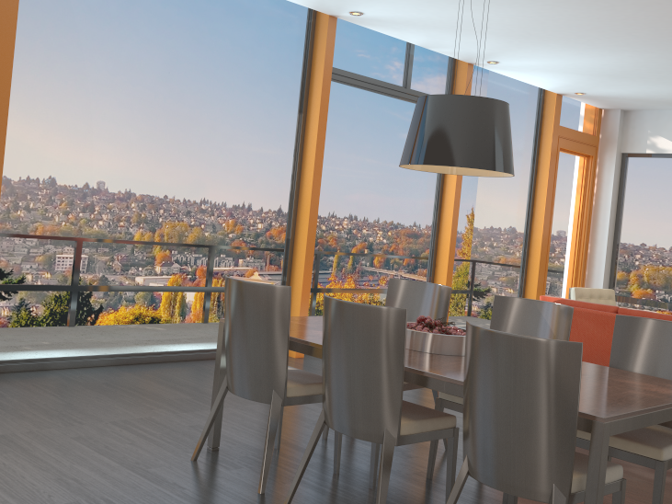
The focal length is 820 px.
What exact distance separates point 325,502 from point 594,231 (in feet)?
28.0

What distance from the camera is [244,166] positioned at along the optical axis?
7.07 m

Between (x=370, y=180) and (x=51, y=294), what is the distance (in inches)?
141

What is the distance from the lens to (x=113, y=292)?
624cm

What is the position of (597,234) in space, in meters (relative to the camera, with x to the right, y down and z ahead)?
(3.55, -0.25, 11.39)

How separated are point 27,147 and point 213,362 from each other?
7.78ft

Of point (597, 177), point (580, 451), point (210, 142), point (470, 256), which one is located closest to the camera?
point (580, 451)

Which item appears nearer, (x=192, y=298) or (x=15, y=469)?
(x=15, y=469)

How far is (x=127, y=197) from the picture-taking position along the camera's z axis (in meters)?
6.24

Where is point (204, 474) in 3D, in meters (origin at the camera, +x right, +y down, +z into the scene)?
(-0.65, 1.09, 4.00)

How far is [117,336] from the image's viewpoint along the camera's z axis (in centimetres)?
631

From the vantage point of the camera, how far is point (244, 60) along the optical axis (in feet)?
22.8

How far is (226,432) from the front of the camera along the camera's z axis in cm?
478

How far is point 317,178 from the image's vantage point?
747 cm

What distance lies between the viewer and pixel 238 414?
523 centimetres

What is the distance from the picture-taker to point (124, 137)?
243 inches

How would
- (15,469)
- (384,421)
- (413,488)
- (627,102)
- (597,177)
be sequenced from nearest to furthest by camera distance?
(384,421) → (15,469) → (413,488) → (627,102) → (597,177)

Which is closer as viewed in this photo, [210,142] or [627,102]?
[210,142]

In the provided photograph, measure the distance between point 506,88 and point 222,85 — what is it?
172 inches

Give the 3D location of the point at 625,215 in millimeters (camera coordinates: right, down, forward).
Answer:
(3922, -500, 11347)

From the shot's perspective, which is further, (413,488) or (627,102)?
(627,102)

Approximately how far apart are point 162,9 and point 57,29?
94 cm

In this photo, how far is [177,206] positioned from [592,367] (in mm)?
3698
